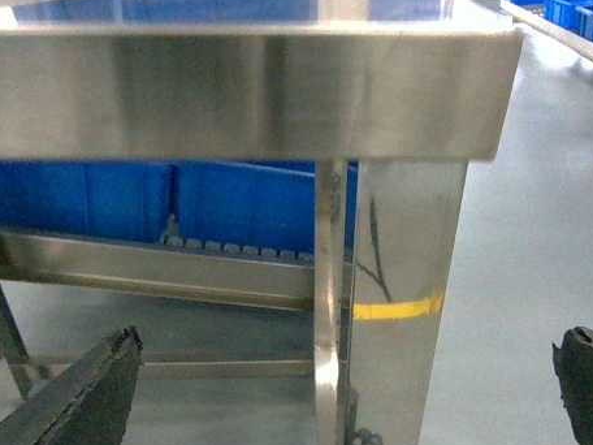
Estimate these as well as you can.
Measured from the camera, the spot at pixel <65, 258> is 93.3 centimeters away.
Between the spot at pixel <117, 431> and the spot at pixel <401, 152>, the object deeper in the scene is the spot at pixel <401, 152>.
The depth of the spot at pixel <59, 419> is 7.6 centimeters.
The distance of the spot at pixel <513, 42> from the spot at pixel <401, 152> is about 5.2 centimeters.
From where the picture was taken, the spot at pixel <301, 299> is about 99.2 centimeters away.
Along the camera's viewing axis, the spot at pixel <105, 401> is 8.9 centimeters out.
